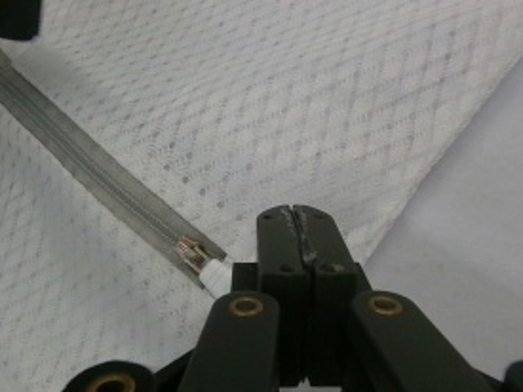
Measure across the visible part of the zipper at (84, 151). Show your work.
Real span ≈ 1.5 cm
Edge pixels: (69, 169), (94, 141)
Span in pixels = √((94 - 69)² + (169 - 141)²) = 38 px
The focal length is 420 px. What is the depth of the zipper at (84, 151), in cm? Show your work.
Depth = focal length · real span / span in pixels = 420 · 1.5 / 38 = 16.6 cm
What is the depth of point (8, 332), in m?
0.150
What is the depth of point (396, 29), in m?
0.154
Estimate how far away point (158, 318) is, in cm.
12.3
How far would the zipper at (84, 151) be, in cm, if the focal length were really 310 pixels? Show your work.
Depth = focal length · real span / span in pixels = 310 · 1.5 / 38 = 12.2 cm
